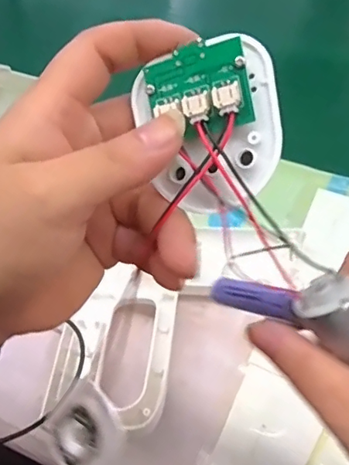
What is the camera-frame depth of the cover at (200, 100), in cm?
17.4
